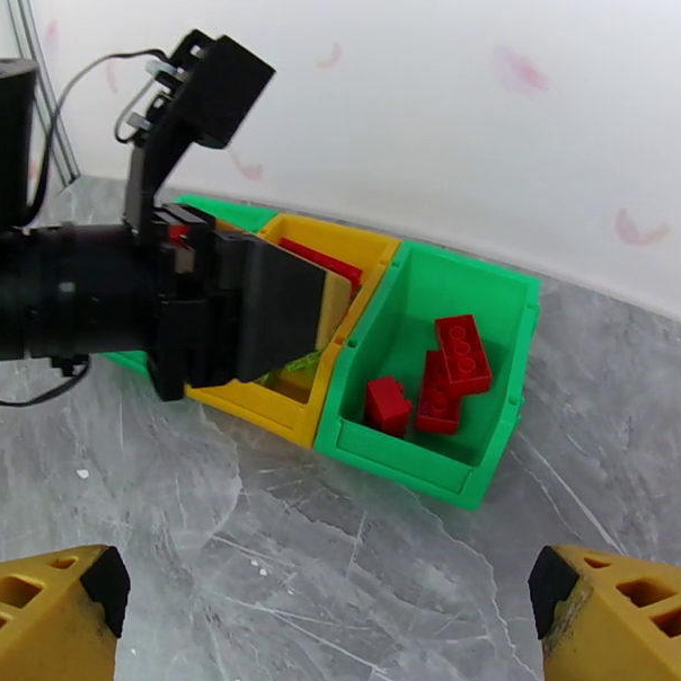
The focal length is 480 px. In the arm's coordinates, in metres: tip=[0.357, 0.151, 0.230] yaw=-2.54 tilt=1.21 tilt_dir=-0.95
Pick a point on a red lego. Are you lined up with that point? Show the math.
Red lego: pixel (465, 360)
Where the gripper would land if lowered straight down: (345, 652)
Gap right in the picture: about 0.093 m
Gap up in the picture: about 0.196 m
Picture right, in the arm's axes = (cos(yaw), sin(yaw)) = (cos(-2.54), sin(-2.54)) = (-0.824, -0.566)
Picture up, in the arm's axes = (-sin(yaw), cos(yaw)) = (0.566, -0.824)
Move = gap right * picture right + gap up * picture up = 0.093 * (-0.824, -0.566) + 0.196 * (0.566, -0.824) = (0.034, -0.214) m
New position = tip + move = (0.357, 0.151) + (0.034, -0.214) = (0.391, -0.063) m
Length of the move = sqrt(0.034^2 + (-0.214)^2) = 0.217 m
Lined up (within 0.02 m)? 0.217 >= 0.02, so no
